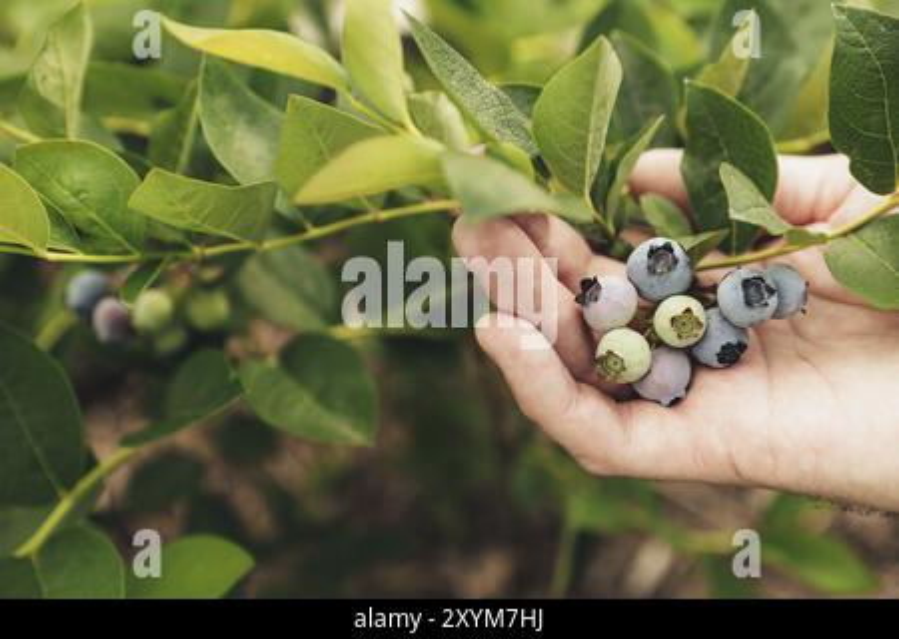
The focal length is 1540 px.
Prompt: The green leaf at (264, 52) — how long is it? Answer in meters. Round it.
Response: 0.04 meters

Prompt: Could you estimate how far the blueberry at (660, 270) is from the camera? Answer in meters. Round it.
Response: 0.36 meters

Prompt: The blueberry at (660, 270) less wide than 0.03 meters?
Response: Yes

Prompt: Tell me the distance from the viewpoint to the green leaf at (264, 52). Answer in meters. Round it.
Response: 0.34 meters

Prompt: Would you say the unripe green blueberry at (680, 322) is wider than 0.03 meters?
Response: No

